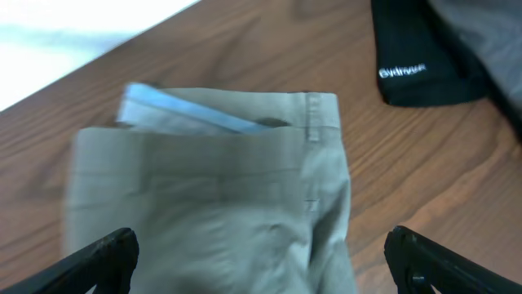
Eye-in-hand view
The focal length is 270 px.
**Question:** Which direction and how far sideways to align the fingertips with the cloth located at (231, 201)?
**Answer:** Left 25 mm.

**Question:** After going 200 mm forward, am I still short of the cloth located at (231, 201)? Answer yes or no.
**Answer:** No.

